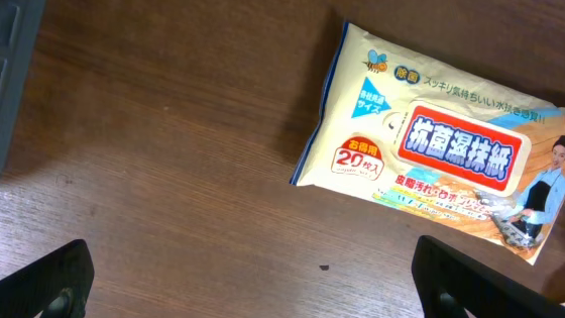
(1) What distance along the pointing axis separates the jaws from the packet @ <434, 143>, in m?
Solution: About 0.157 meters.
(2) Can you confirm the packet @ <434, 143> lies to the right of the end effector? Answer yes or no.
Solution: Yes.
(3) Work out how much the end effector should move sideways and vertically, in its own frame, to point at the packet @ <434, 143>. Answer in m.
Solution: Right: 0.141 meters; down: 0.042 meters.
